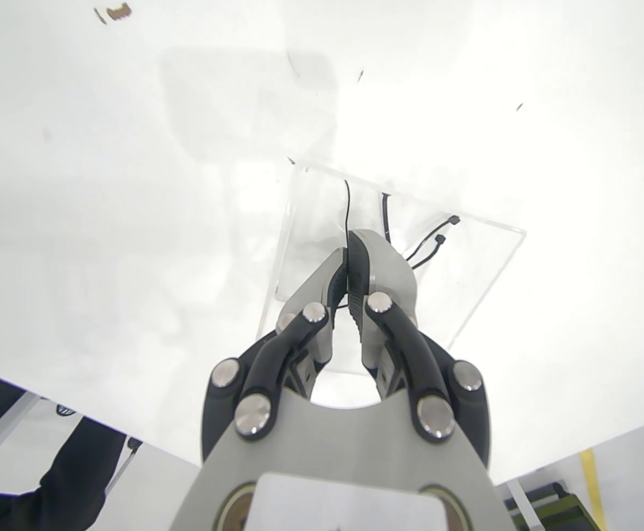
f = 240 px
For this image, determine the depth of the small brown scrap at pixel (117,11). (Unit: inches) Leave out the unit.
3.5
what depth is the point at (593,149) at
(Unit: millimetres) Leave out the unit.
107
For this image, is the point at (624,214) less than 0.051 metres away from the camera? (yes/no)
No
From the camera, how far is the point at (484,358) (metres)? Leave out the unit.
0.190
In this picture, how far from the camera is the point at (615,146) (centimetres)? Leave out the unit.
10.6
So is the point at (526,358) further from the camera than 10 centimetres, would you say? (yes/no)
Yes
